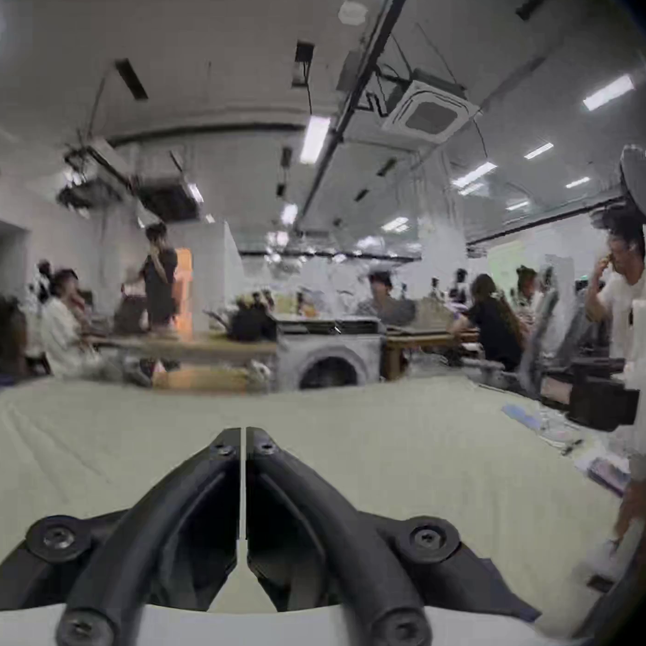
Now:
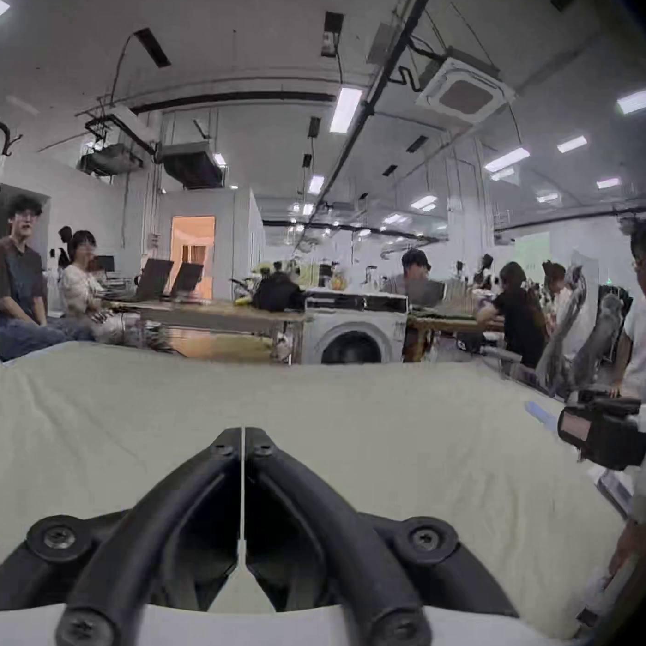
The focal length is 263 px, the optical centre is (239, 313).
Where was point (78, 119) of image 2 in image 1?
[57, 151]
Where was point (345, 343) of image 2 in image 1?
[321, 369]
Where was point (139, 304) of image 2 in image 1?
[118, 340]
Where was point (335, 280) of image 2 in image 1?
[308, 308]
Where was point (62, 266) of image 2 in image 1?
[42, 300]
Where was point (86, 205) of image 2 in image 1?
[65, 239]
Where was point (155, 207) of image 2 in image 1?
[132, 241]
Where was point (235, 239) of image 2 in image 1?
[212, 271]
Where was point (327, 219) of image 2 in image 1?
[302, 247]
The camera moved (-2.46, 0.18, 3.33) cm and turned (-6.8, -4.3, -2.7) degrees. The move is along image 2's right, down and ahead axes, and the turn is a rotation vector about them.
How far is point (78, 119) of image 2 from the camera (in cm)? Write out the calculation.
Same point in image 1: (57, 151)
Lens distortion: too large to triangulate
Depth by eye: about 383.2 cm
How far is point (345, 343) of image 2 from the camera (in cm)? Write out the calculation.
Same point in image 1: (321, 369)
Lens distortion: small
Without the rotation = (321, 369) rotated by (6.8, 4.3, 2.7) degrees = (339, 342)
Disparity in x = 339 - 345 = -6 px, too small to triangulate
Depth by eye: about 133.0 cm
